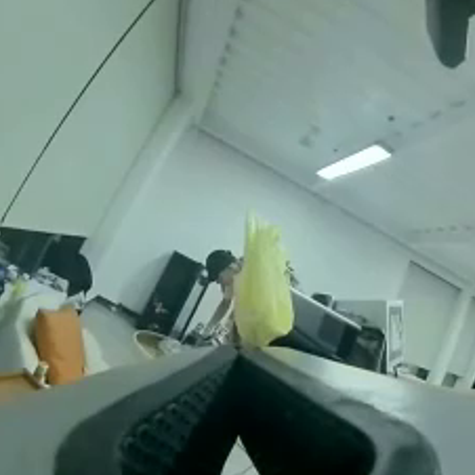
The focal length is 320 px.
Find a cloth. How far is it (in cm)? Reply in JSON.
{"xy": [265, 282], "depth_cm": 18.6}
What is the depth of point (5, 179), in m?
1.15
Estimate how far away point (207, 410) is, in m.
0.09
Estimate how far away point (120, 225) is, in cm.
303.5
